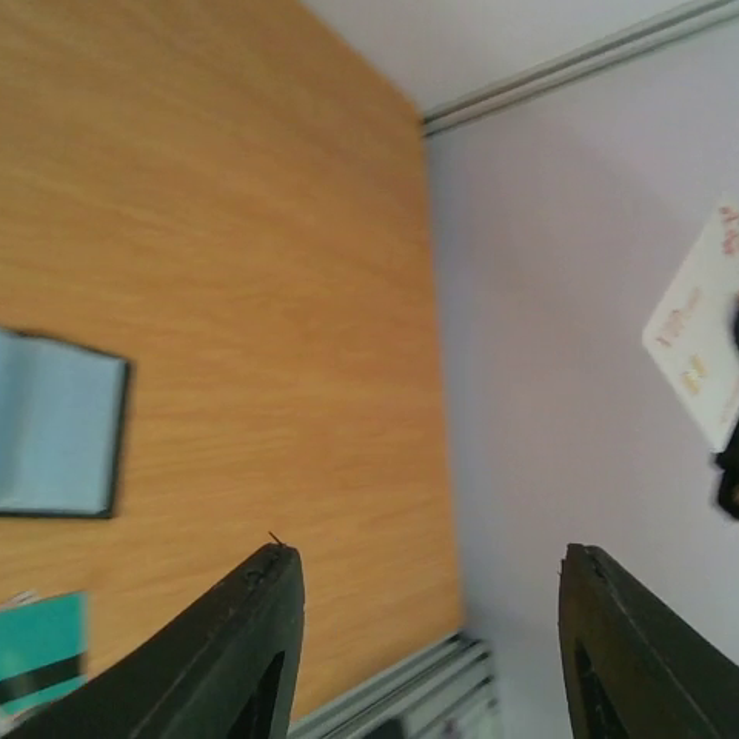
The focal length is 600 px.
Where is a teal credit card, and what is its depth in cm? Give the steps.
Location: (20, 653)
Endpoints: (9, 608), (32, 707)
Apparent size = √((32 - 9)² + (707 - 608)²) = 102 px
True size ≈ 5.6 cm
Distance = focal length × true size / apparent size = 600 × 5.6 / 102 = 32.9 cm
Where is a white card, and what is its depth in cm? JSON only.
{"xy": [687, 337], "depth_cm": 19.6}
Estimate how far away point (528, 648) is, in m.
0.756
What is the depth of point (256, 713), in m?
0.080
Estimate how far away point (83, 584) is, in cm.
35.9
